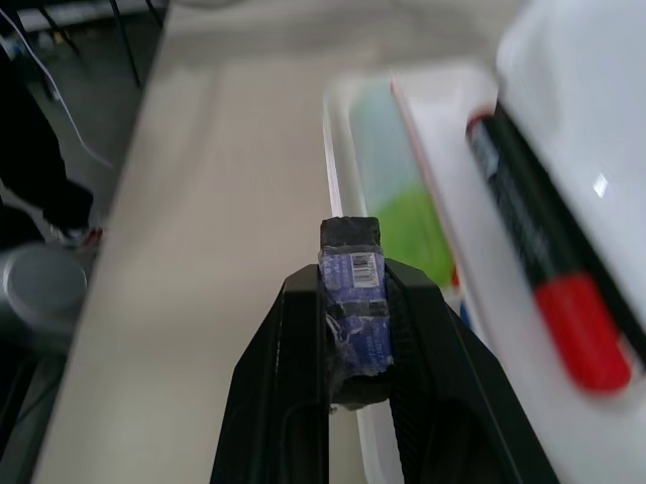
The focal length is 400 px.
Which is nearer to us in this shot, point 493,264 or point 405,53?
Point 493,264
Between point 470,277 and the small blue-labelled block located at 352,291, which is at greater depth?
Point 470,277
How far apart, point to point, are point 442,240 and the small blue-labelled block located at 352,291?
About 3.6in
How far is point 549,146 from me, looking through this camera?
About 7.0in
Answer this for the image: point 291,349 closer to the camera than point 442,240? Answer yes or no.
Yes
